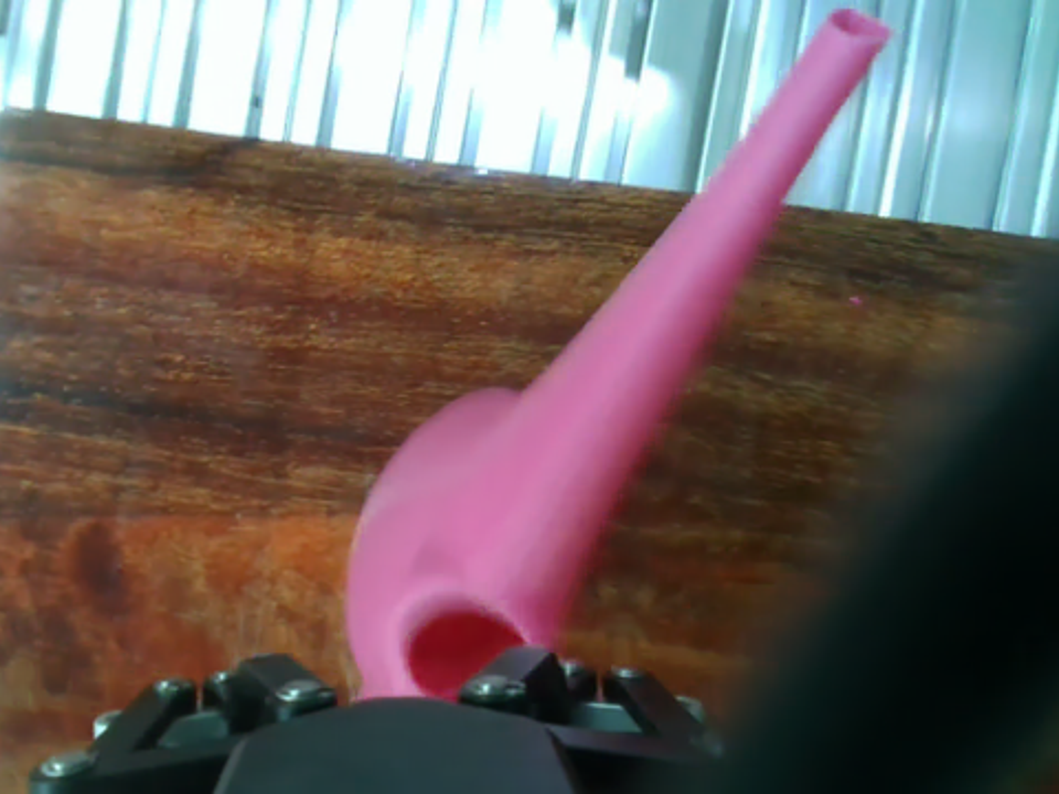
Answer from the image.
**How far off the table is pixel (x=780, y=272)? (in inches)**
~0.0 in

